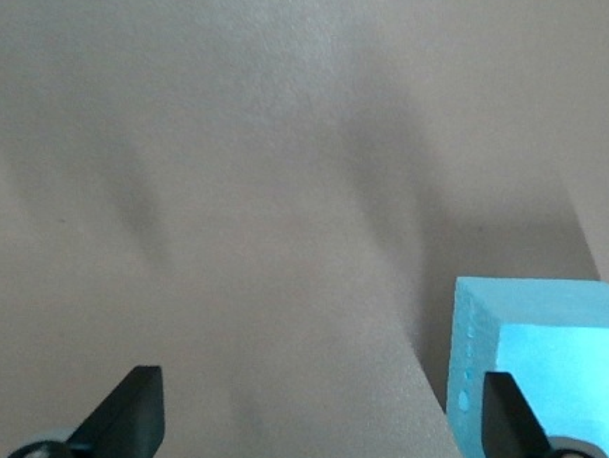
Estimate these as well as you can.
Question: Let me know whether the spot at pixel x=305, y=319 is farther from the camera than 10 cm. Answer yes or no.
Answer: Yes

Question: If I drew a straight line from the spot at pixel x=559, y=250 to the spot at pixel x=305, y=319, how long would it be (cm)? Digits only.
Answer: 10.7

Question: I'd like to know the distance between the spot at pixel x=413, y=276 and the spot at pixel x=35, y=354. Give it in cm. Digits only.
Answer: 15.4

Question: What's the depth of the spot at pixel x=35, y=354 in this frame (cm)? Digits only.
Answer: 23.1

